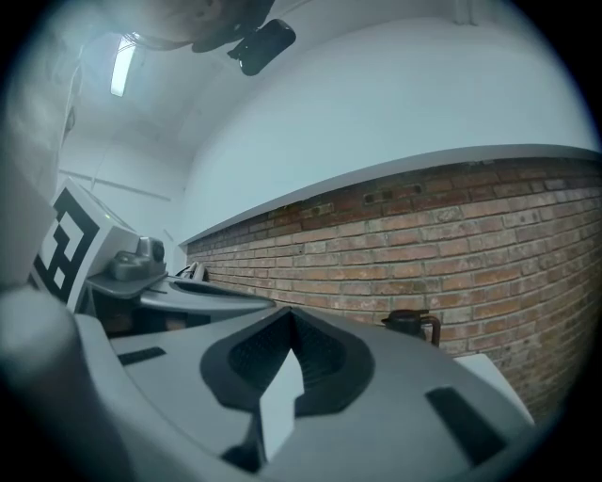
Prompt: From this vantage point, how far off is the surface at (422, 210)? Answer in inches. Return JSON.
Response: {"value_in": 16.0}

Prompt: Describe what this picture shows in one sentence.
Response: A fisheye view from a grey gripper shows a room with a brick lower wall, a white upper wall, a dark jug with a handle, and a black-and-white marker on the left.

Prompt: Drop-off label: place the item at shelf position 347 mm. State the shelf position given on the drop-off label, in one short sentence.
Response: The label gives the shelf position as 347 mm.

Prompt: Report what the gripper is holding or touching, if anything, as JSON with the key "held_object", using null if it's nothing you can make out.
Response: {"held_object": null}

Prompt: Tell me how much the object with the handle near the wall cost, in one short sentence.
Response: I can't tell its price from a photo.

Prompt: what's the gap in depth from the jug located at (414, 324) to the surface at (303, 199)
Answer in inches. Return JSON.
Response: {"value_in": 14.6}

